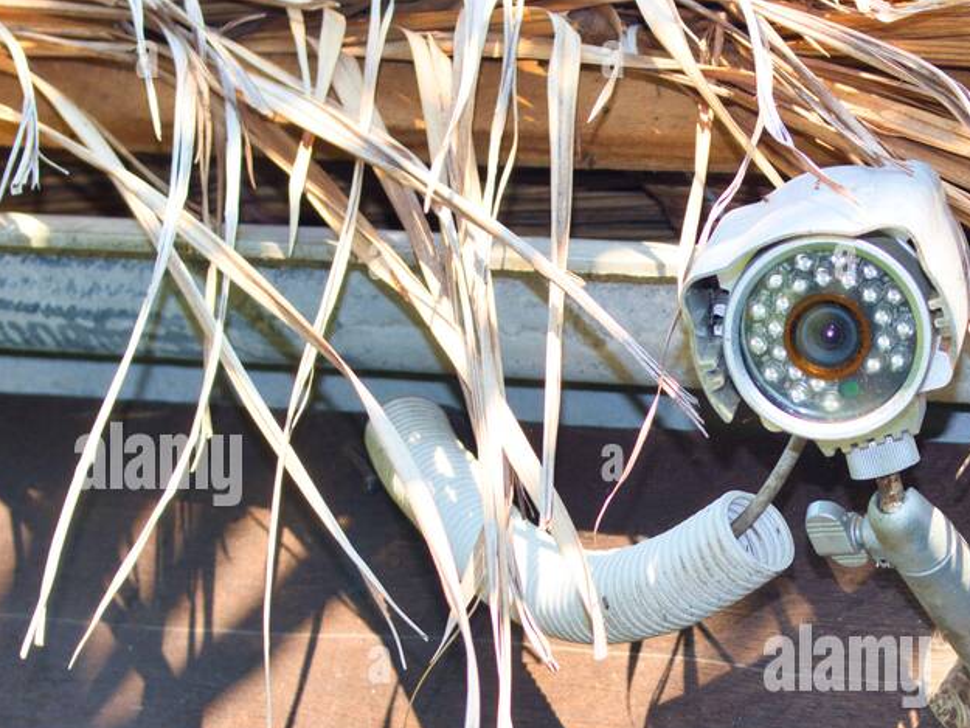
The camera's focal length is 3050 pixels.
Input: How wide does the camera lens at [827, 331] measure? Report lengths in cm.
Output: Looks like 6.1 cm.
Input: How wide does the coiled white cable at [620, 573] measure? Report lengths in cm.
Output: Looks like 3.0 cm.
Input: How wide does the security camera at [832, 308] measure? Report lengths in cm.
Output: Looks like 8.6 cm.
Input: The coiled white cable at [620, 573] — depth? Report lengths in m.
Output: Maybe 1.018 m.
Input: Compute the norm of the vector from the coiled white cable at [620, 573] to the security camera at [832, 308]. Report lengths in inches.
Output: 5.9 in or so.
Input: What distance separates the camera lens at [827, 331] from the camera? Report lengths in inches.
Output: It's roughly 36.0 in from the lens.
